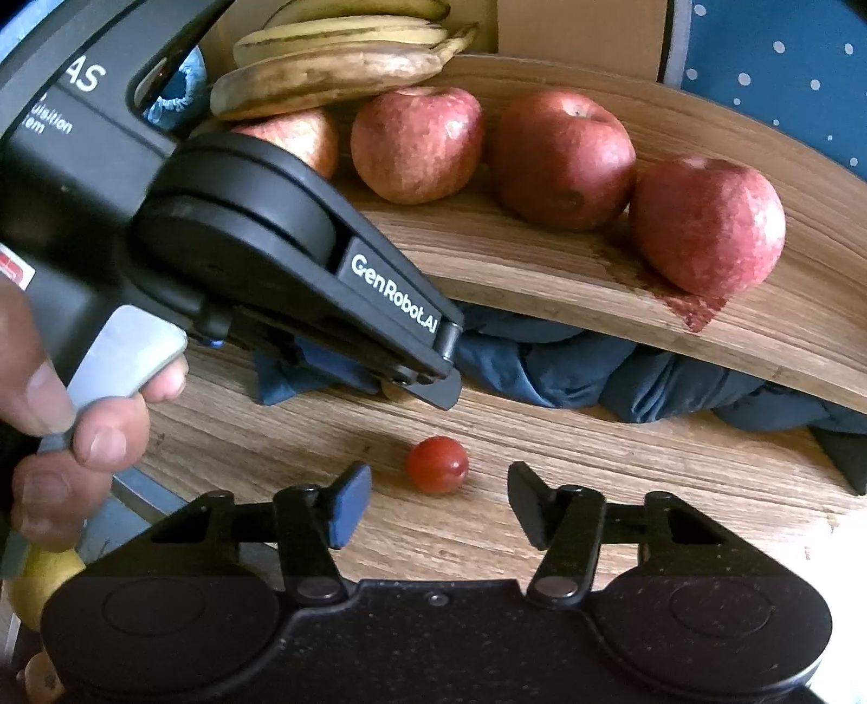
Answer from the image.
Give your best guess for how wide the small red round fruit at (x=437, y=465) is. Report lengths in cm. It's about 2.7 cm across.
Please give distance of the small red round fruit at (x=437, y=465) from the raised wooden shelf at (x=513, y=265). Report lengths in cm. approx 8.8 cm
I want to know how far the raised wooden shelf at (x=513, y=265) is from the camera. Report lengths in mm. 161 mm from the camera.
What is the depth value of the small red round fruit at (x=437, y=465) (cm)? I'd say 16.2 cm.
